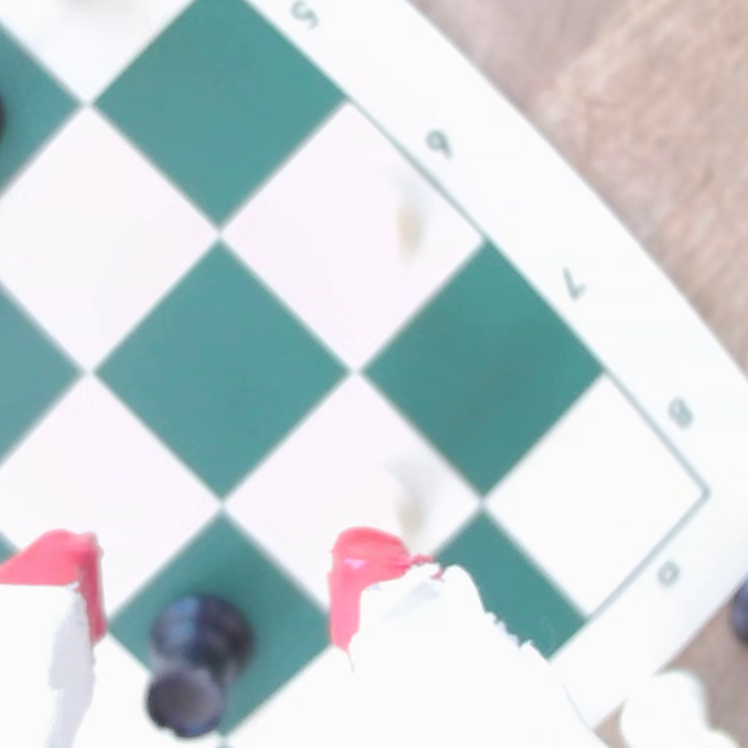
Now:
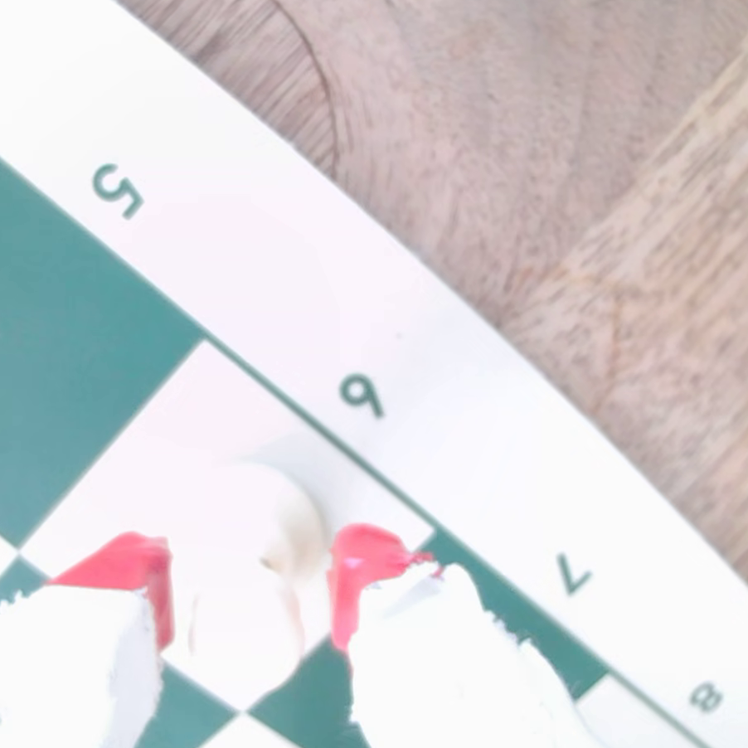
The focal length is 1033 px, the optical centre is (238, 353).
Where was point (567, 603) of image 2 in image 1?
[571, 305]
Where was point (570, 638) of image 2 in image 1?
[573, 334]
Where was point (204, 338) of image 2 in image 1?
[348, 101]
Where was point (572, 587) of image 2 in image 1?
[574, 294]
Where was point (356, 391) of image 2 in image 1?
[435, 141]
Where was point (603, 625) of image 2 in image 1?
[598, 333]
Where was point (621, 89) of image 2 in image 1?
out of view
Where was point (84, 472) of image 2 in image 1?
[268, 178]
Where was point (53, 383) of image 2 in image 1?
[255, 121]
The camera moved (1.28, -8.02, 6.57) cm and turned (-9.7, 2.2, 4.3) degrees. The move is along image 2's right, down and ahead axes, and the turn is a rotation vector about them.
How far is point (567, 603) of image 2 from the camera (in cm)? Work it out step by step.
Match in image 1: (571, 305)
Lens distortion: too large to triangulate
Depth ~ 12.6 cm
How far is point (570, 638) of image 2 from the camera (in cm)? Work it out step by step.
Match in image 1: (573, 334)
Lens distortion: too large to triangulate
Depth ~ 12.8 cm
